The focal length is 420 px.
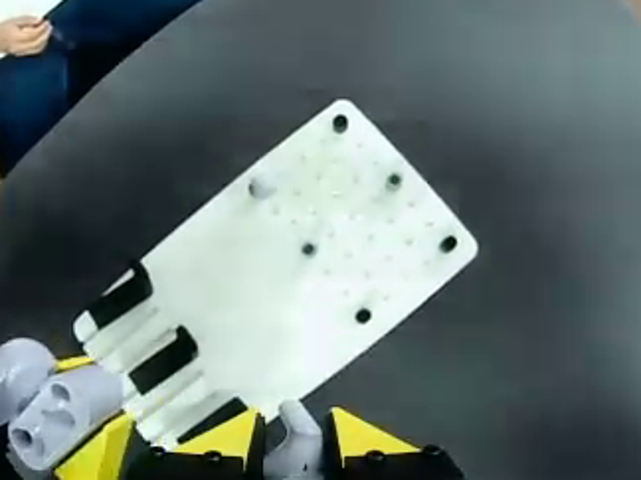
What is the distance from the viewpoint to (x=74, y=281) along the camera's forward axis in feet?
1.055

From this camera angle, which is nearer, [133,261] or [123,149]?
[133,261]

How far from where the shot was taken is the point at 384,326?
291mm

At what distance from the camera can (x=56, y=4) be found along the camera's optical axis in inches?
25.32

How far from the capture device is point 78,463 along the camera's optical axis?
0.393ft

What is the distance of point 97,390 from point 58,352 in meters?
0.246

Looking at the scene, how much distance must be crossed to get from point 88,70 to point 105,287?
613 mm

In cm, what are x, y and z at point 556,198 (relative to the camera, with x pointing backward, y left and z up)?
(-30.1, -19.1, 3.6)

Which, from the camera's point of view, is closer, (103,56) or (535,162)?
(535,162)

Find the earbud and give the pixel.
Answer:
(295,449)

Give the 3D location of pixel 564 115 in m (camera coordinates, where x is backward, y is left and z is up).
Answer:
(-0.312, -0.214, 0.112)

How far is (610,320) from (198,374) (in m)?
0.334

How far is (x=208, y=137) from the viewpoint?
331 millimetres

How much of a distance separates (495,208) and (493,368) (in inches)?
4.79

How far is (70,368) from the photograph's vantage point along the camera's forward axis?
0.428ft

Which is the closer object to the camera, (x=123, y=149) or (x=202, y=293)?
(x=202, y=293)

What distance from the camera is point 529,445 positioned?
0.892 ft

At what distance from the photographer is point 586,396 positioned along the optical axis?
27.4 cm
